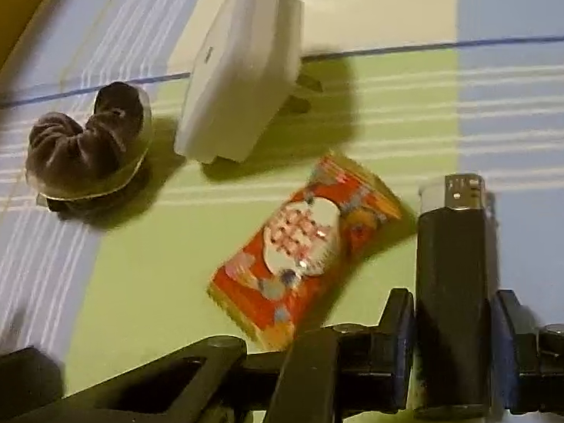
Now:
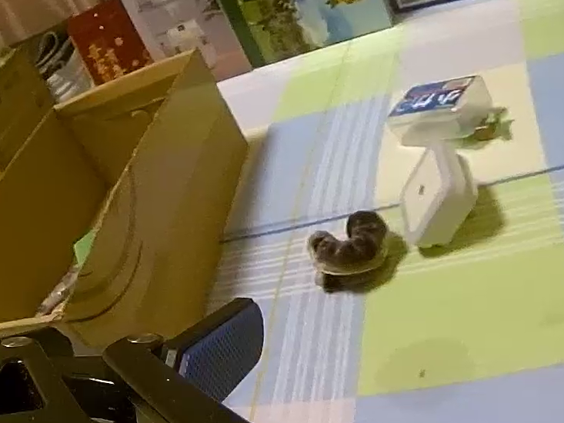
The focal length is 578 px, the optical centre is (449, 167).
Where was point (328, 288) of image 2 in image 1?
[56, 212]
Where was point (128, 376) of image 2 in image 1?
on the gripper
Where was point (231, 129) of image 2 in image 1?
out of view
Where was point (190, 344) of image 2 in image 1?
on the gripper
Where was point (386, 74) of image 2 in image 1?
out of view
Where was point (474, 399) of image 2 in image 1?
out of view
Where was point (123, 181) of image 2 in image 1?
out of view
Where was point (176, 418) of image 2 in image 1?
on the gripper
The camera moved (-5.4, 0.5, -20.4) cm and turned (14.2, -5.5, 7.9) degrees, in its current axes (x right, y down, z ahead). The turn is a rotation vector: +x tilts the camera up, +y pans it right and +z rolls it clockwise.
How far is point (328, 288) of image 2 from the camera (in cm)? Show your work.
Same point in image 1: (56, 212)
Lens distortion: too large to triangulate
Depth ≈ 42.4 cm
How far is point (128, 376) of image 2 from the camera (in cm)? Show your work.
Same point in image 1: it moves with the camera, so can't triangulate
Depth ≈ 7.2 cm
